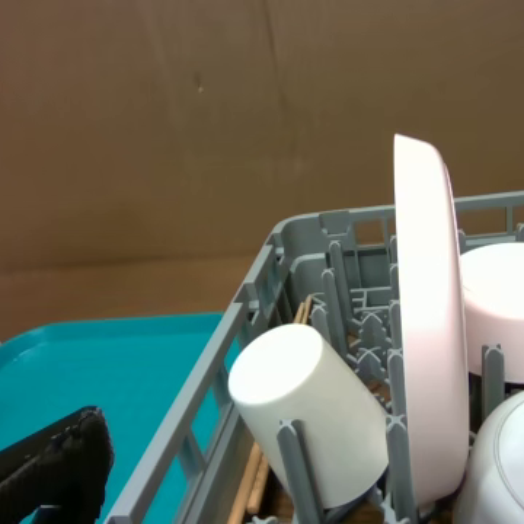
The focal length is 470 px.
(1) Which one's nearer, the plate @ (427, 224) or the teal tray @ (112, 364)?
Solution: plate
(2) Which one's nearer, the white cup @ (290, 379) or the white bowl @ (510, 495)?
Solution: white bowl
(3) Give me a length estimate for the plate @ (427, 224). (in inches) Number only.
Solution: 5.6
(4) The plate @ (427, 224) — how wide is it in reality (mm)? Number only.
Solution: 23
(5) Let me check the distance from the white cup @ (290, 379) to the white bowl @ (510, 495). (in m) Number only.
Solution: 0.111
